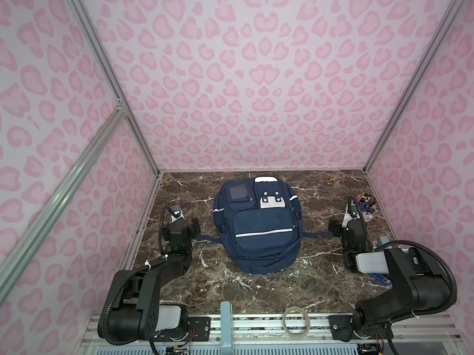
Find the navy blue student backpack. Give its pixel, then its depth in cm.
(259, 219), 90.9 cm
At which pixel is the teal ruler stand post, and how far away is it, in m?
(226, 308), 0.741 m
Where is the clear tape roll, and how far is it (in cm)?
(308, 323), 73.9 cm
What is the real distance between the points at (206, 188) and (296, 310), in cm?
70.2
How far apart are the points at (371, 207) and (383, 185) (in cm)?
28.9
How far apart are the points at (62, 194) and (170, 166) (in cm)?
64.7
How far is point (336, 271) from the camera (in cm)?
87.4
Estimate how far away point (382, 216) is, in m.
1.037
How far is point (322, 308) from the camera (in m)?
0.793
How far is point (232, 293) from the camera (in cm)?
83.0
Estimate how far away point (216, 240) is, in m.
0.962
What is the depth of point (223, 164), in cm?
124.7
